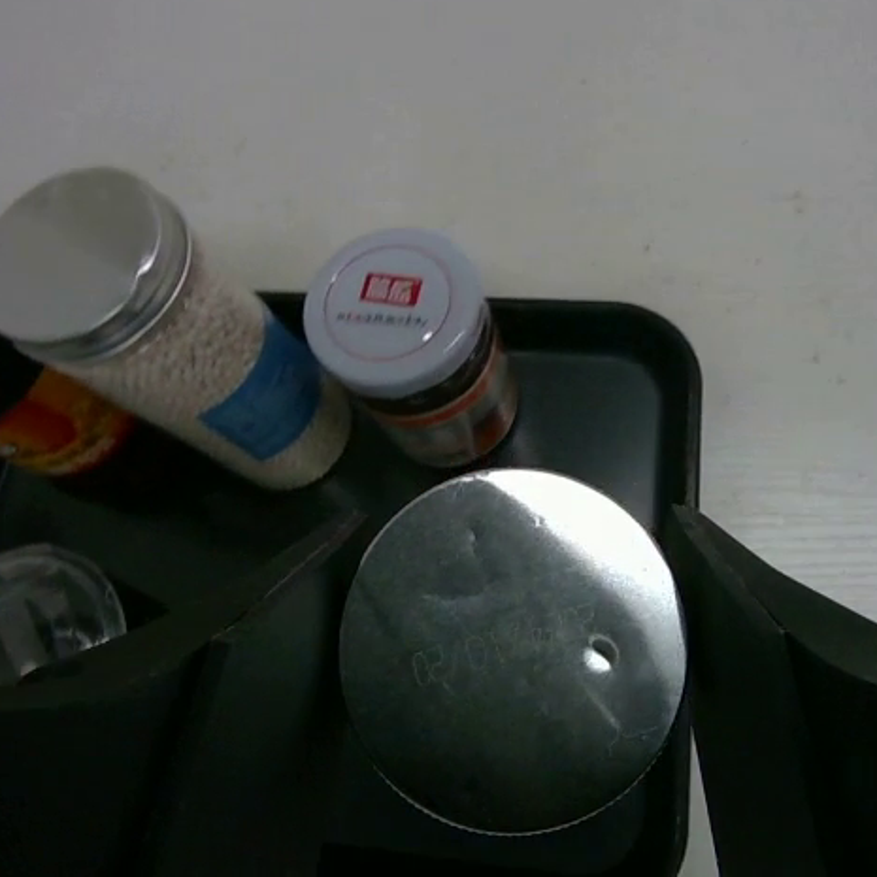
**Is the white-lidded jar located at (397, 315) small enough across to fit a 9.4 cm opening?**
yes

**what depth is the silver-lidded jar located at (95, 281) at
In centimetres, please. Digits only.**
20.0

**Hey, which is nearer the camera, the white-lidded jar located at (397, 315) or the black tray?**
white-lidded jar

